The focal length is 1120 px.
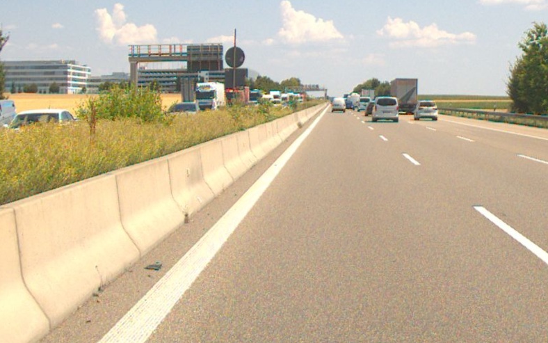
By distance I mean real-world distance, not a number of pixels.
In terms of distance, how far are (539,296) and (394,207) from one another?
25.8 feet

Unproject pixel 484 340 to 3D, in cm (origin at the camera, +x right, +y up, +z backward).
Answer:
(139, -106, -739)

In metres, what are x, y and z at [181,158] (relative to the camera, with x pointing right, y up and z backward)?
(-1.27, 0.17, -15.76)

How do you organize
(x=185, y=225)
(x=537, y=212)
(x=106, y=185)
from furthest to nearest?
1. (x=537, y=212)
2. (x=185, y=225)
3. (x=106, y=185)

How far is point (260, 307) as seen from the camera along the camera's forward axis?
8.62 metres

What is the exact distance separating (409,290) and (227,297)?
157cm

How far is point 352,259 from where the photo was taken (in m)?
11.2

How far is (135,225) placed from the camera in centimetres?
1165

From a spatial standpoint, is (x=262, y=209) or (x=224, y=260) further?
(x=262, y=209)

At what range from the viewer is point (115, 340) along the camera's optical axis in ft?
24.5

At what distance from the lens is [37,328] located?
730 cm

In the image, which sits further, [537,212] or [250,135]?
[250,135]

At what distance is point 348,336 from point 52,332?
196 cm

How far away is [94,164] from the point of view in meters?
11.5

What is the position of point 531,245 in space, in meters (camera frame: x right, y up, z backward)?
(2.86, -0.79, -12.35)

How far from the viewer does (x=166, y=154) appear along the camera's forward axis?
15549 mm

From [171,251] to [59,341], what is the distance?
4.39 metres

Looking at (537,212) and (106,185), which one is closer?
(106,185)

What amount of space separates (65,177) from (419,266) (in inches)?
141

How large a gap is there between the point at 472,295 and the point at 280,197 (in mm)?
9655

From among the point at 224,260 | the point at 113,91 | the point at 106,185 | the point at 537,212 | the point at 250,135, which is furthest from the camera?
the point at 250,135

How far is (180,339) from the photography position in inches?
295

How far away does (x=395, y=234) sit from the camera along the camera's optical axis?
13.4 metres
